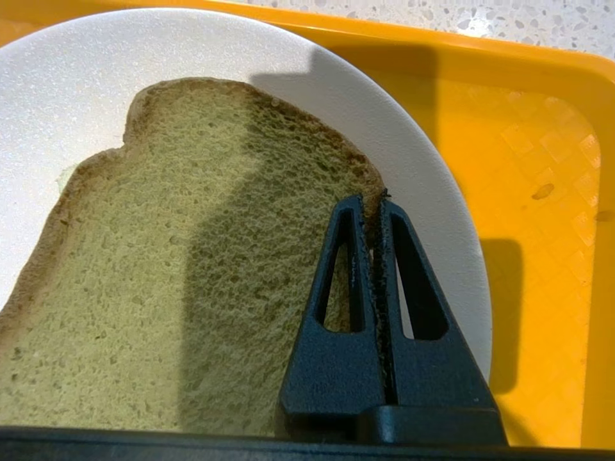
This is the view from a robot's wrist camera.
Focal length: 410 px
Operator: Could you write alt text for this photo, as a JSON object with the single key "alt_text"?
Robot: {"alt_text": "Close-up of a black gripper over a slice of bread on a white plate, set on a yellow-orange tray"}
Operator: Which is farther from the spot the photo was taken from, the bread at column 159, row 257 or the spot at column 419, row 250?
Robot: The bread at column 159, row 257.
Operator: Estimate the real-world distance between the spot at column 582, row 295 and the bread at column 159, row 257.
Robot: Approximately 142 millimetres.
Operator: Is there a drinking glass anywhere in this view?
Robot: No, there is no drinking glass in view.
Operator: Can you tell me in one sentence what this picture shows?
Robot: A black two-fingered gripper is at the edge of a slice of bread on a white plate, which sits on a yellow-orange tray on a speckled pale surface.
